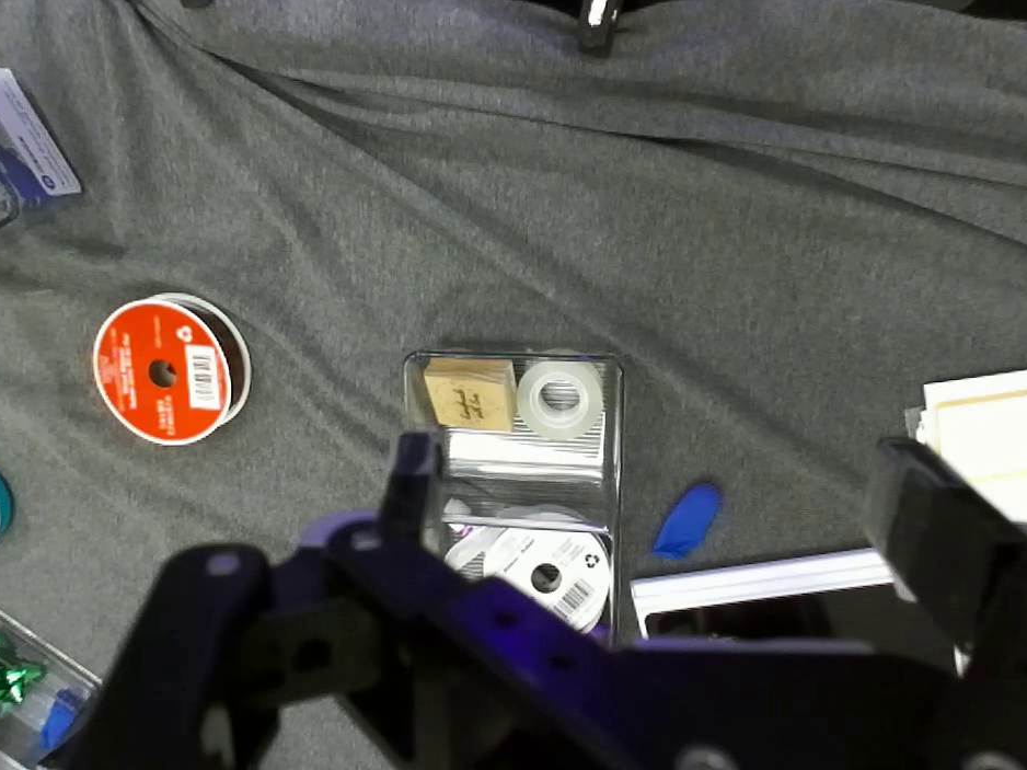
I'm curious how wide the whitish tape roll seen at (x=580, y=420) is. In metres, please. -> 0.05 m
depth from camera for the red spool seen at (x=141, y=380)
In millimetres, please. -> 539 mm
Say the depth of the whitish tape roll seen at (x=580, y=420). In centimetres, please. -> 51 cm
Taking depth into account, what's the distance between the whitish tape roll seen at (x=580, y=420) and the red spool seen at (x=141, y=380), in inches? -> 12 in
